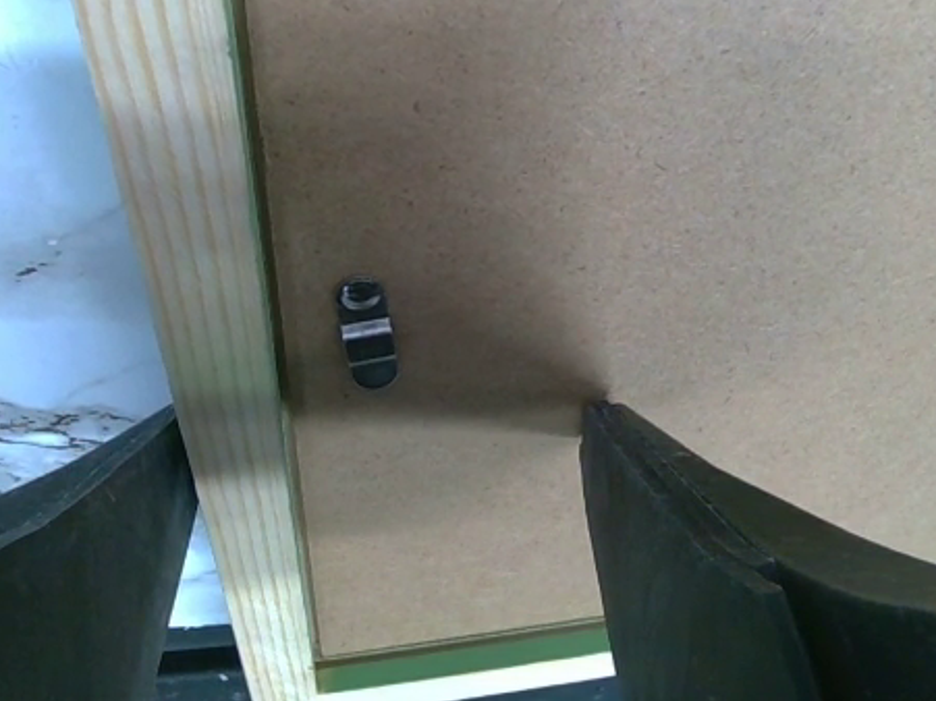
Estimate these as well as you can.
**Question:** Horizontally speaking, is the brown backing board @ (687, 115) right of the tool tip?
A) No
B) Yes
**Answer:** B)

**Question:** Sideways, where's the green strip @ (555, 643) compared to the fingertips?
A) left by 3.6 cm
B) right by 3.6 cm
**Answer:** B)

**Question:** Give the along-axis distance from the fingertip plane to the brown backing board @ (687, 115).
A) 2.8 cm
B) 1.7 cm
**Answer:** B)

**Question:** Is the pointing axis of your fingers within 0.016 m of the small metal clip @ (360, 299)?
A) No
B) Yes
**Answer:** A)

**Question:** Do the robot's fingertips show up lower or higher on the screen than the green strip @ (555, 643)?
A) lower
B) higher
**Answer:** B)

